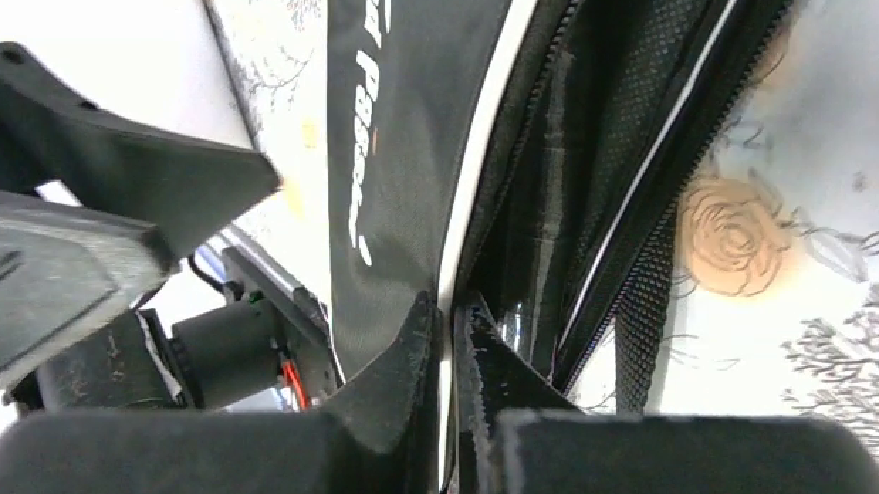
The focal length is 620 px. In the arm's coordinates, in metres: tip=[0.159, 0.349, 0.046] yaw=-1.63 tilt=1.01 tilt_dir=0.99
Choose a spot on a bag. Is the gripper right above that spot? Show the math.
Bag: pixel (558, 10)
Going straight down, the gripper lands at: (497, 286)
Error right in the picture ≈ 0.024 m
Error up in the picture ≈ 0.070 m
Picture right, in the arm's axes = (cos(yaw), sin(yaw)) = (cos(-1.63), sin(-1.63)) = (-0.059, -0.998)
Picture up, in the arm's axes = (-sin(yaw), cos(yaw)) = (0.998, -0.059)
Move = error right × picture right + error up × picture up = 0.024 × (-0.059, -0.998) + 0.070 × (0.998, -0.059) = (0.068, -0.028) m
New position = tip + move = (0.159, 0.349) + (0.068, -0.028) = (0.227, 0.321) m
Length of the move = √(0.068² + (-0.028)²) = 0.074 m
Lined up (within 0.02 m)? 0.074 ≥ 0.02, so no
